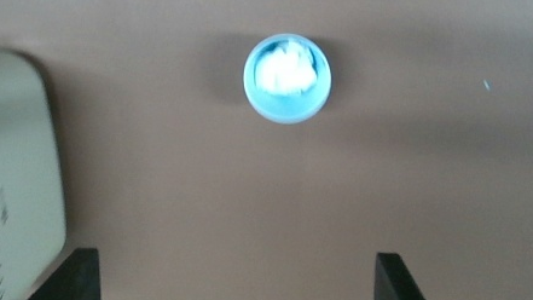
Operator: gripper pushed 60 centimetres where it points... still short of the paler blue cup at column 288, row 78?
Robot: no
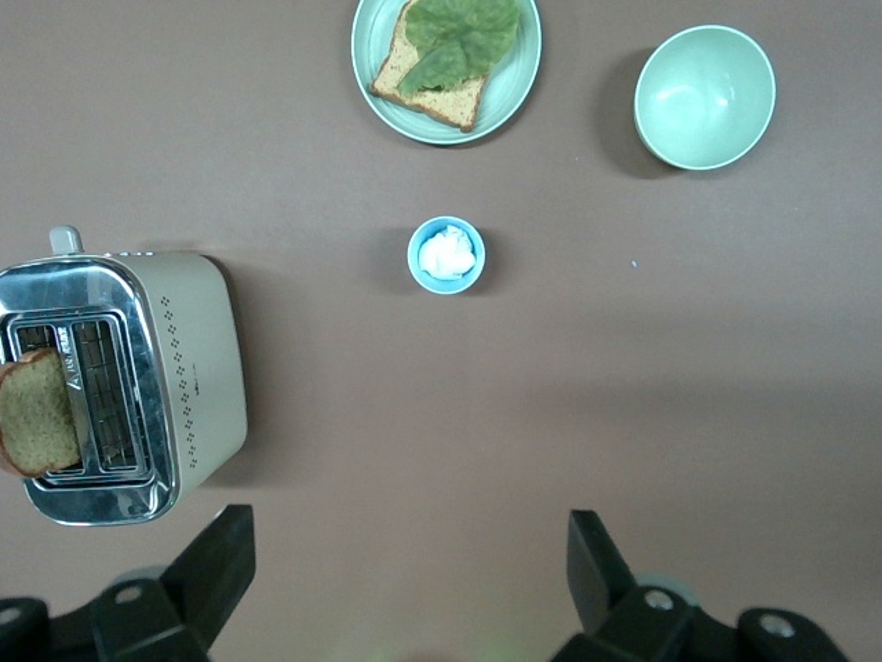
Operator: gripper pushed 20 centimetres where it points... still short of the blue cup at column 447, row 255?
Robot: yes
